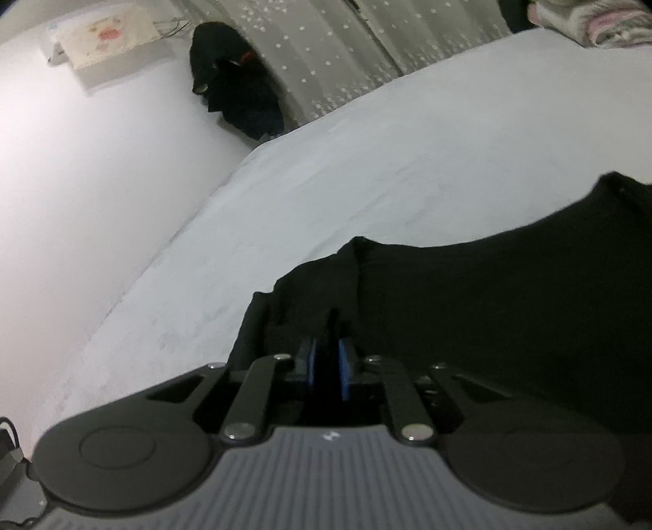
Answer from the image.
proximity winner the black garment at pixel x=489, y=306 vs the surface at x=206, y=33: The black garment at pixel x=489, y=306.
